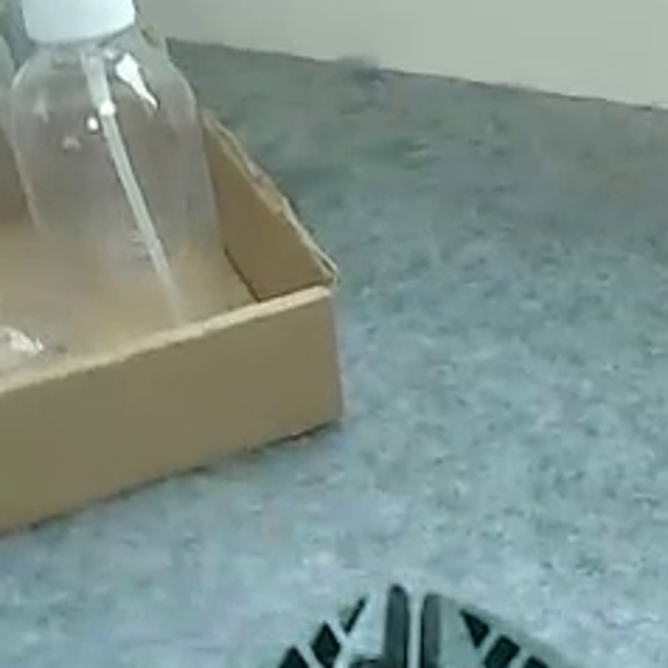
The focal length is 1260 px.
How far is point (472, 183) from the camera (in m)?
0.423
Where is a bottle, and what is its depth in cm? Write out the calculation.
Location: (108, 127)
Endpoints: (11, 96), (163, 55)
Apparent size = √((163 - 11)² + (96 - 55)²) = 157 px
Physical size ≈ 3.4 cm
Distance from the camera = focal length · physical size / apparent size = 1260 · 3.4 / 157 = 27.3 cm
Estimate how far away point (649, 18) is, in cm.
45.0
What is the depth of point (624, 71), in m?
0.465
